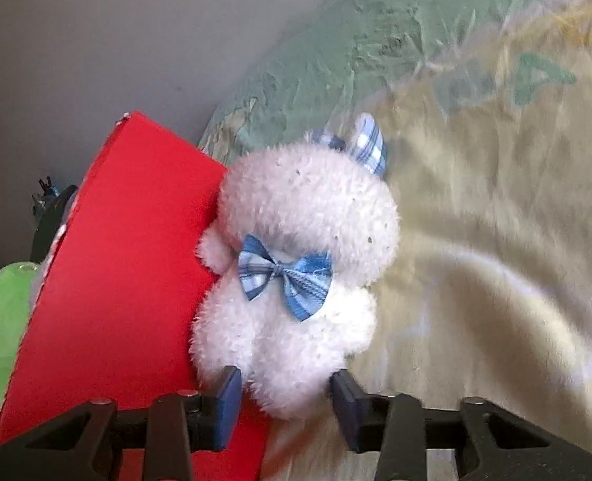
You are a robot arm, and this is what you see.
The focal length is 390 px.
Estimate depth: the blue bow at x=293, y=274.
=> 14.9 cm
Tell me how much more distant the point at x=315, y=50 is than the bedsheet at x=553, y=253.
=> 29.0 cm
Is it the point at x=265, y=24 or the point at x=218, y=75 that's farther from the camera?
=> The point at x=218, y=75
